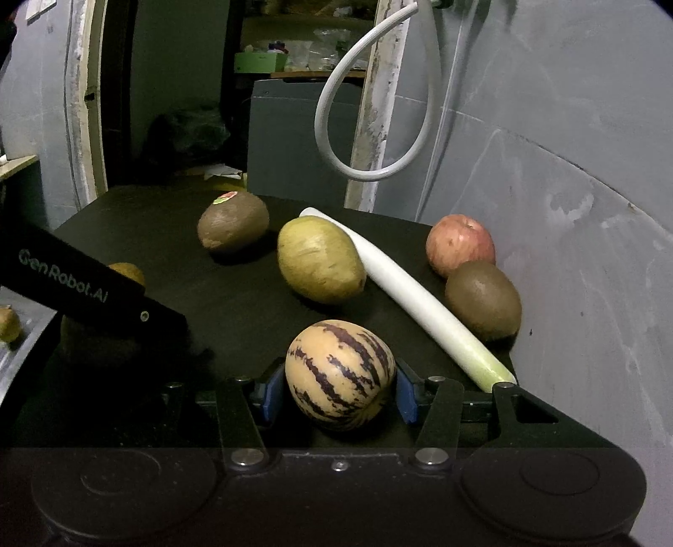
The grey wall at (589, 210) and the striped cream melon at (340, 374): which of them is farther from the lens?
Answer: grey wall
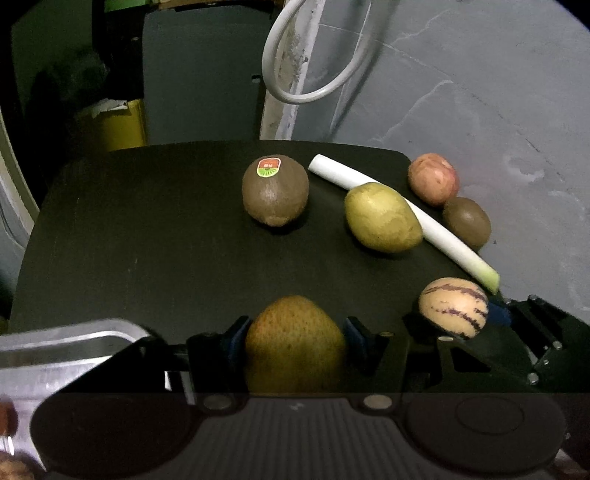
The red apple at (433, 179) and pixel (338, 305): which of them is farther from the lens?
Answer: red apple at (433, 179)
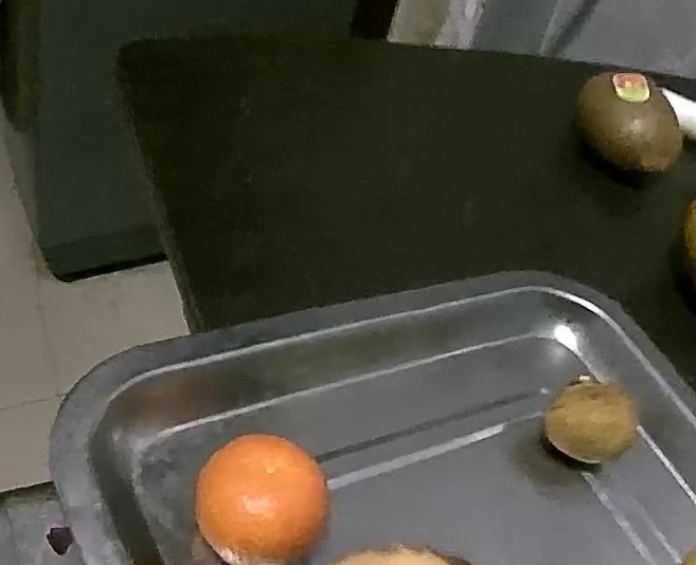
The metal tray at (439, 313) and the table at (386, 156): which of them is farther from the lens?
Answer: table
